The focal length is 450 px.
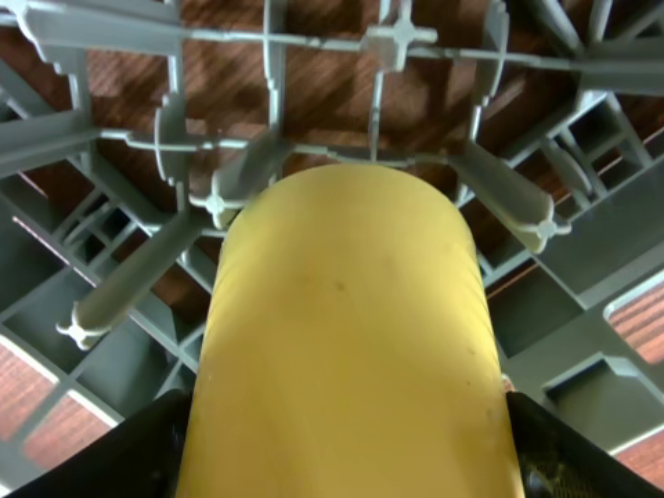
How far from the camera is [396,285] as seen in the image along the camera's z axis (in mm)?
86

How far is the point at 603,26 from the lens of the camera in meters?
0.151

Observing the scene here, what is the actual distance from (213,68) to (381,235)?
0.119 m

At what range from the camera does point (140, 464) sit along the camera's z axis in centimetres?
7.2

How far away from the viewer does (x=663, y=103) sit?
0.549 ft

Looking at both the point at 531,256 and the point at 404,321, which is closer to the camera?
the point at 404,321

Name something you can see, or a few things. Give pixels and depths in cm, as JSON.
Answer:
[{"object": "small yellow cup", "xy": [349, 305], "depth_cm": 8.2}]

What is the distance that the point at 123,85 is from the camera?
178mm

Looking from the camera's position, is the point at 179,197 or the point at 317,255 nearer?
the point at 317,255

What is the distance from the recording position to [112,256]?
20.0cm

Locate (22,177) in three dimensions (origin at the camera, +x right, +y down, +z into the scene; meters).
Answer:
(-0.132, -0.030, 0.194)

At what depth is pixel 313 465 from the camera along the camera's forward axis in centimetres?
6.8

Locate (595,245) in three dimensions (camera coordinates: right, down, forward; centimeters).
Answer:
(9.5, -0.1, 15.9)

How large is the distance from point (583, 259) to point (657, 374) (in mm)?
55

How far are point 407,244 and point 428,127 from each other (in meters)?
0.101

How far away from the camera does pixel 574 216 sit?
17.7 centimetres

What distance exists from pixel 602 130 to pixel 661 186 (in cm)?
3.0

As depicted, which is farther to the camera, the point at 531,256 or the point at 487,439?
the point at 531,256
